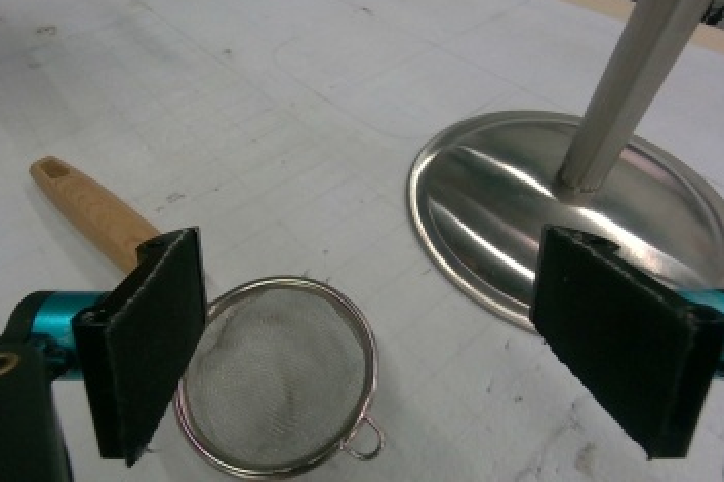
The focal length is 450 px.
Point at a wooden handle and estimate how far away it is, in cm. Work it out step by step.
Pixel: (99, 214)
Edges: (76, 224), (106, 190)
Apparent span = sqrt((106 - 76)^2 + (224 - 190)^2) = 45 px
Physical span: about 2.0 cm
Distance = focal length * physical span / apparent span = 450 * 2.0 / 45 = 20.0 cm
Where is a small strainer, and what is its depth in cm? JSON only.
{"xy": [277, 384], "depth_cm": 16.2}
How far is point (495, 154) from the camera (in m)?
0.227
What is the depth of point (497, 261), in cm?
18.6
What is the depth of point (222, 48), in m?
0.324
